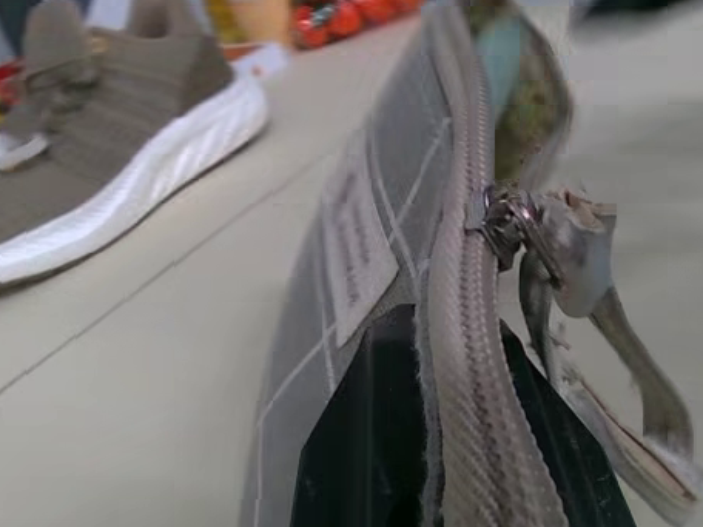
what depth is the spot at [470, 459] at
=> 5.7 cm.
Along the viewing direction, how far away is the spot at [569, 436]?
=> That's 6.4 cm.
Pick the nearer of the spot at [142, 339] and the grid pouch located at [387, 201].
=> Going with the grid pouch located at [387, 201].
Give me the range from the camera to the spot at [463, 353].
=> It's roughly 6.4 cm from the lens.
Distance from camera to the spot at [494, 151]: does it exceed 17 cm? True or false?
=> False.
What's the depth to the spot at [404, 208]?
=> 11.4 cm.
